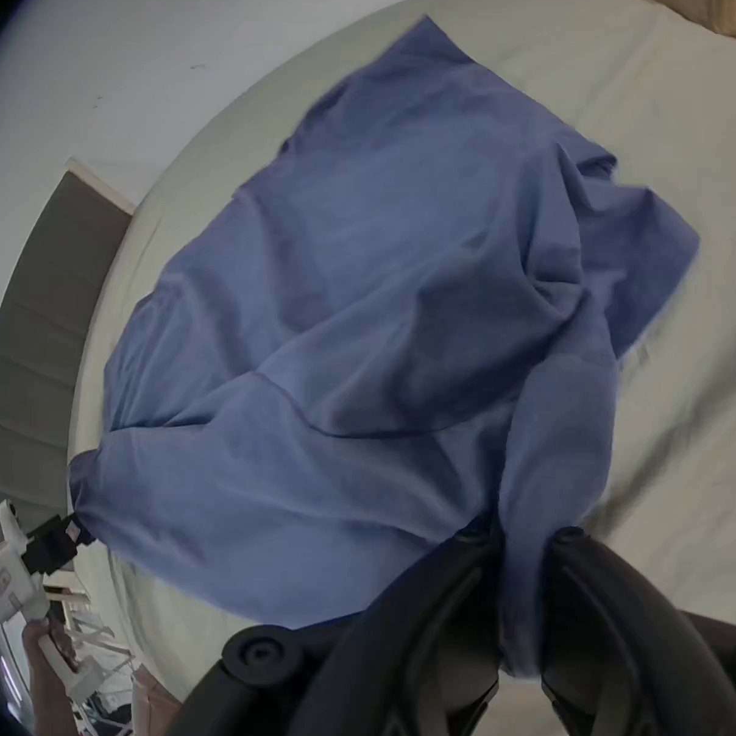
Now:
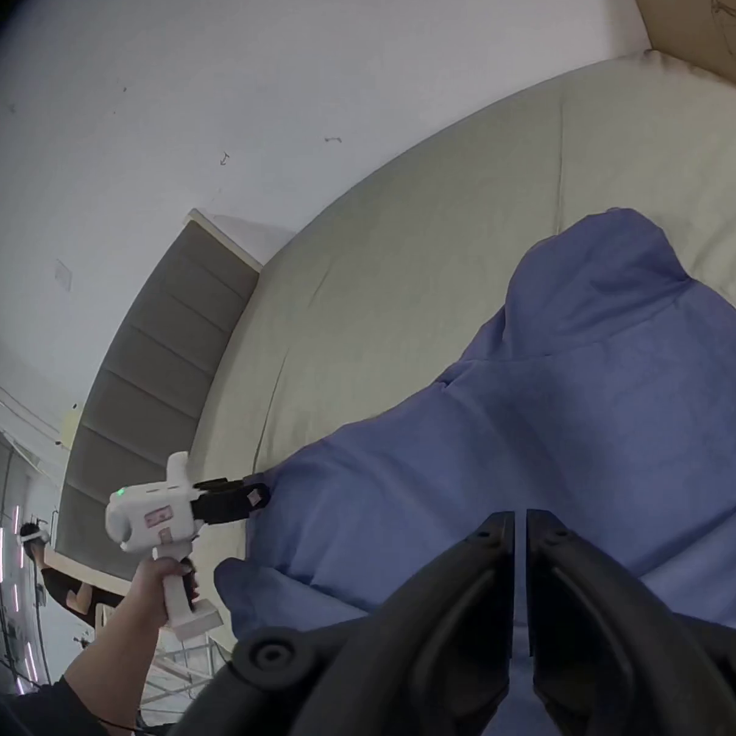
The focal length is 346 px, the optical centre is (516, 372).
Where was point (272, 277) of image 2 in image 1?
[140, 216]
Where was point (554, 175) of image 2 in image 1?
hidden
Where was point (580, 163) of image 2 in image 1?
hidden
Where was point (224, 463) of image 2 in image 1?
[85, 439]
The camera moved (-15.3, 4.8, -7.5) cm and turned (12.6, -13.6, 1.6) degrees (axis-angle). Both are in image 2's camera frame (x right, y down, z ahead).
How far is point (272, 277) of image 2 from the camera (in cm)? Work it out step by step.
Match in image 1: (140, 216)
Lens distortion: too large to triangulate
Depth ≈ 87.1 cm
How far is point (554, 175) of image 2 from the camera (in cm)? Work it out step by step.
Match in image 1: hidden, so can't triangulate
Depth ≈ 42.2 cm
